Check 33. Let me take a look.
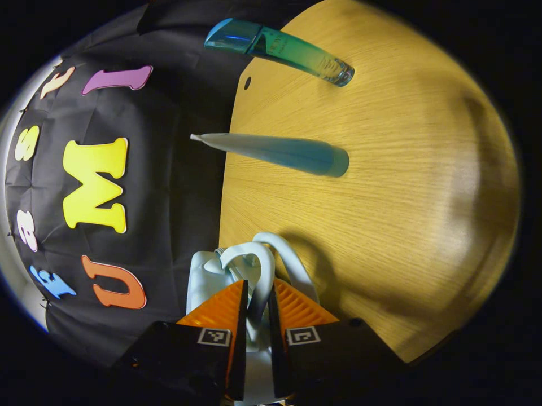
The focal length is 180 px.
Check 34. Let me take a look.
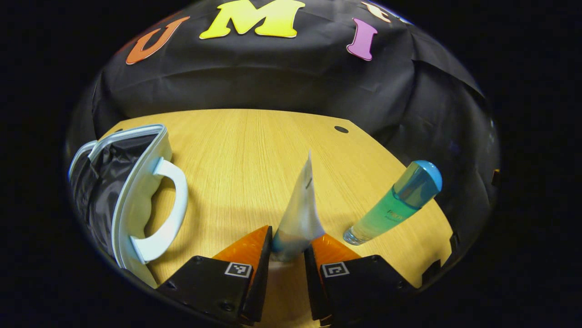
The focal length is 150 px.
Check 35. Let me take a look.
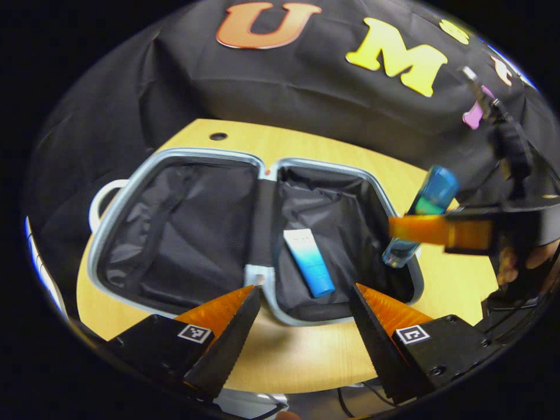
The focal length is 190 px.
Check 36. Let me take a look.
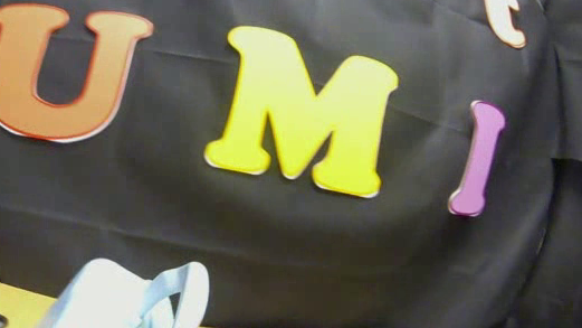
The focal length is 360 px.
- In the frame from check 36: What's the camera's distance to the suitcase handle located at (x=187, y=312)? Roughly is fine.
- 12 cm
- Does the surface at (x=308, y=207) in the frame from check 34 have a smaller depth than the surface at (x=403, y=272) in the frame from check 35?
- Yep
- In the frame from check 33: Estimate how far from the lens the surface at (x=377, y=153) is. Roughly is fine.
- 13 cm
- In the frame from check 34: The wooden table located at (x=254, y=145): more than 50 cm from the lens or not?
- Nope
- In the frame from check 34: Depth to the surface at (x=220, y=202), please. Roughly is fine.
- 18 cm
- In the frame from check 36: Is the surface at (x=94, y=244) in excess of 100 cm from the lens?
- Nope
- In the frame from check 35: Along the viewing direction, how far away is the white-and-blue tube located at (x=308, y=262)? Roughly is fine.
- 25 cm
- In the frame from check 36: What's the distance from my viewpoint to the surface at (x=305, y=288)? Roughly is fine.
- 69 cm
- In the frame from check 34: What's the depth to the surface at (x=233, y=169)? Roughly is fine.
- 23 cm
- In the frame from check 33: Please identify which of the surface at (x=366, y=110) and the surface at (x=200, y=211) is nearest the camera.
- The surface at (x=366, y=110)
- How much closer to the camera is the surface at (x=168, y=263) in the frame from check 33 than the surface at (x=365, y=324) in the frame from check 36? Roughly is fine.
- 21 cm
